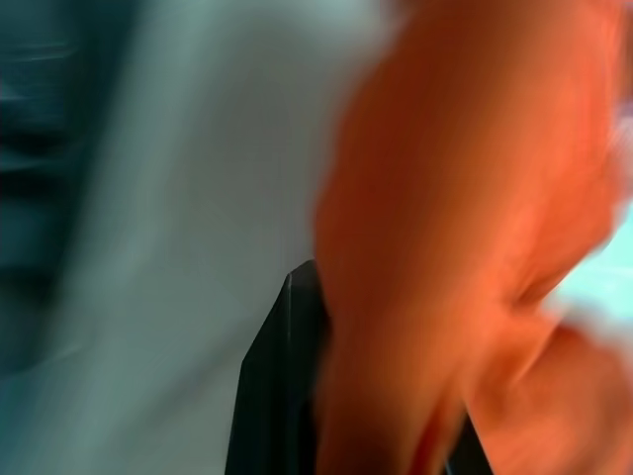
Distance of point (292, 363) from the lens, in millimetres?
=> 64 mm
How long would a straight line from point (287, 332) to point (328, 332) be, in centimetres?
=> 0.7 cm
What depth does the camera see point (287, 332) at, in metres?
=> 0.067 m
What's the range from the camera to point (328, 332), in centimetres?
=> 6.9 cm
